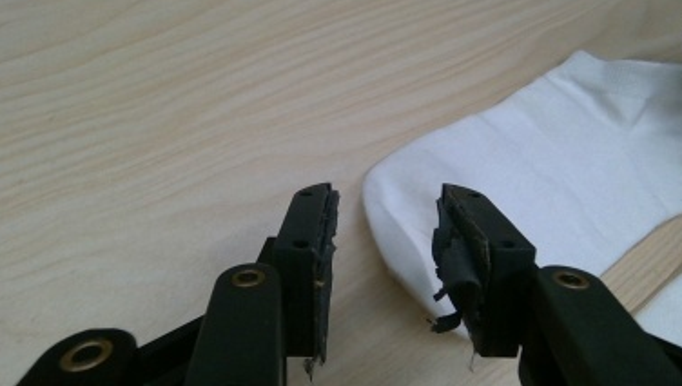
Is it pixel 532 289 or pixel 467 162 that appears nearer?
pixel 532 289

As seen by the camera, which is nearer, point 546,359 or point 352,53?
point 546,359

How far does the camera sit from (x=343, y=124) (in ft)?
0.544

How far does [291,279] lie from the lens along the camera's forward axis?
75 millimetres

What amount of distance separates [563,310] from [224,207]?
0.113 m

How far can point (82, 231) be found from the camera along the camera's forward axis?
131 mm

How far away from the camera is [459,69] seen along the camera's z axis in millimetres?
191

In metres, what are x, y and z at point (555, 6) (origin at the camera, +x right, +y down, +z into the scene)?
(0.128, -0.111, 0.229)

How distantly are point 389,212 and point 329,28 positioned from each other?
4.33 inches

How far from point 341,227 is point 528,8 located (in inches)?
7.17

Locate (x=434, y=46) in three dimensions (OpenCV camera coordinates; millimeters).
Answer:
(47, -74, 197)

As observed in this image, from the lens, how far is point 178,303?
0.405 ft

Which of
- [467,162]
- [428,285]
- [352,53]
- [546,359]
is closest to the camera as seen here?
[546,359]

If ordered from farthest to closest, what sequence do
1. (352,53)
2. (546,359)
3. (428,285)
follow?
1. (352,53)
2. (428,285)
3. (546,359)

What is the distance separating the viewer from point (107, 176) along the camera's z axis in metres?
0.141

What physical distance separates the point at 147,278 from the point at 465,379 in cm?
10.5

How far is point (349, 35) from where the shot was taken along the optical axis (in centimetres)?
19.3

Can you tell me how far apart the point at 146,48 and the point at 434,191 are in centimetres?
13.7

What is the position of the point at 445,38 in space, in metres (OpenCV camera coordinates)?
(0.054, -0.079, 0.201)

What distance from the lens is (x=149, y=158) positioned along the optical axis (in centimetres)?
14.7

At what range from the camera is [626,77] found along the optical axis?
0.640 feet

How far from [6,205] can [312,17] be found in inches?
5.81
